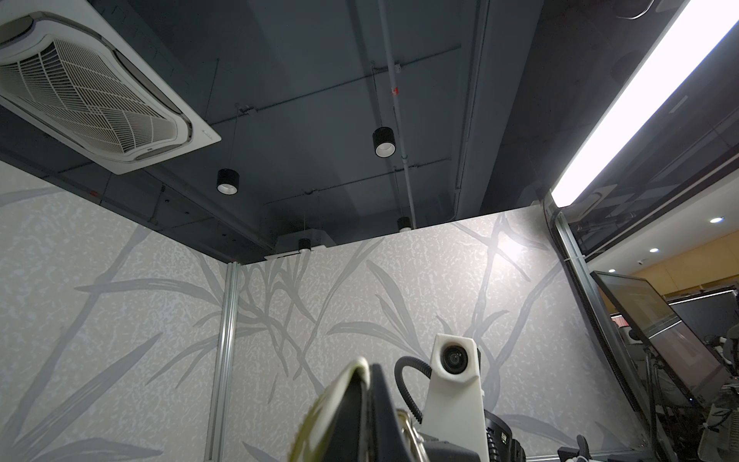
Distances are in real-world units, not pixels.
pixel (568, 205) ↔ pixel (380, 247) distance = 20.0 in
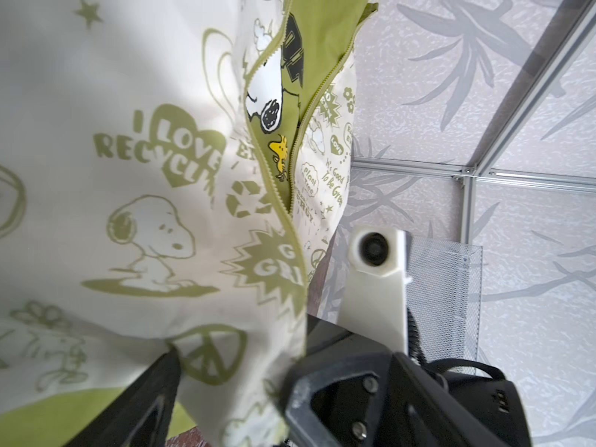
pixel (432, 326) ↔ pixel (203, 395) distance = 30.0 in
